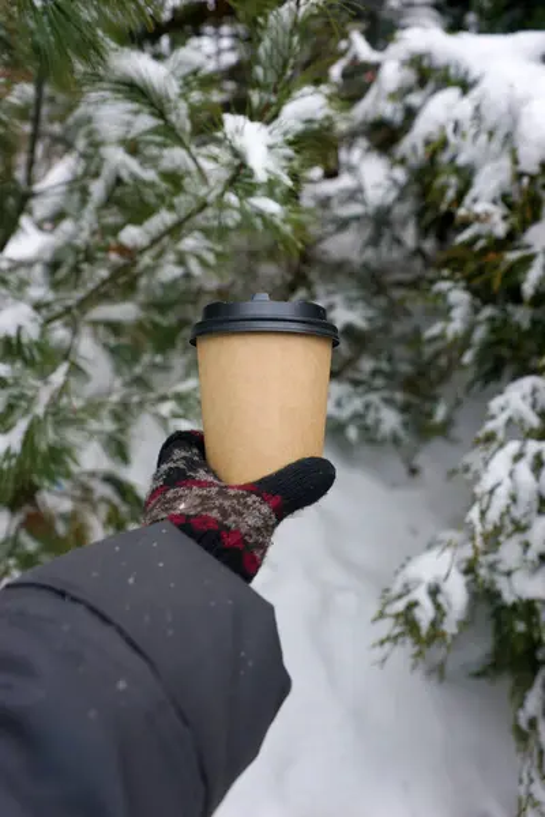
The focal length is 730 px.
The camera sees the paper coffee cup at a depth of 18.3 in.
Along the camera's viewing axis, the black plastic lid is 17.8 in out.
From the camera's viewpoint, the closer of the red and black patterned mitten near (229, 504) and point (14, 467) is the red and black patterned mitten near (229, 504).
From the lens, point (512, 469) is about 26.4 in away.
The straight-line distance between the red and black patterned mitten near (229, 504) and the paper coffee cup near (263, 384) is 3.5 in.
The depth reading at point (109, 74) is 20.7 in.
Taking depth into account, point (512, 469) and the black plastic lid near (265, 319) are 13.1 in apart.
